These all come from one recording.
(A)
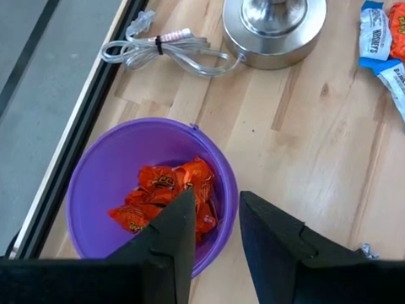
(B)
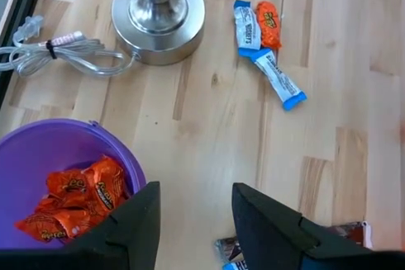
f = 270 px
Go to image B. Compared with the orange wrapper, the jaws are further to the left in the image.
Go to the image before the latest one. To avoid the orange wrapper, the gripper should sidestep left.
